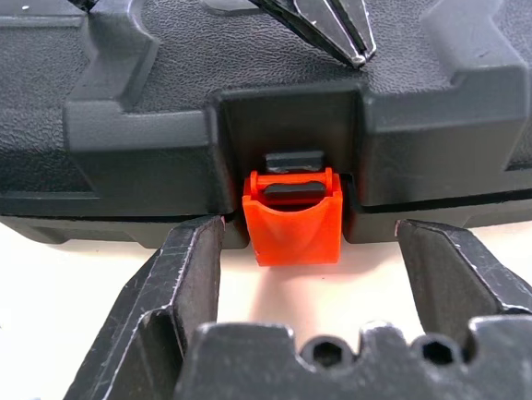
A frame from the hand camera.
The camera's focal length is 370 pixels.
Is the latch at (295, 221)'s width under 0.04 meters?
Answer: yes
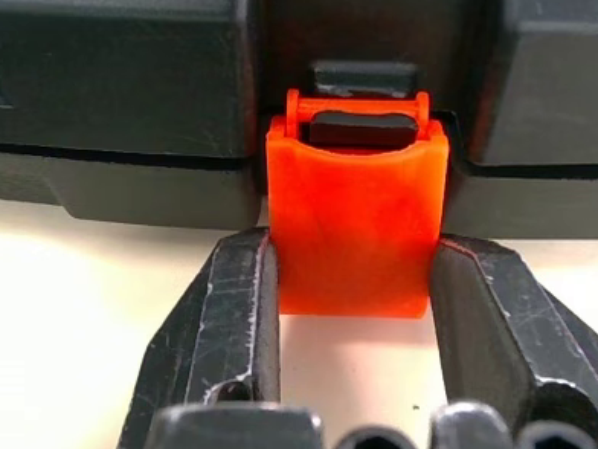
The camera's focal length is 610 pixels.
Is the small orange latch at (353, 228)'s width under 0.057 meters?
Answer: yes
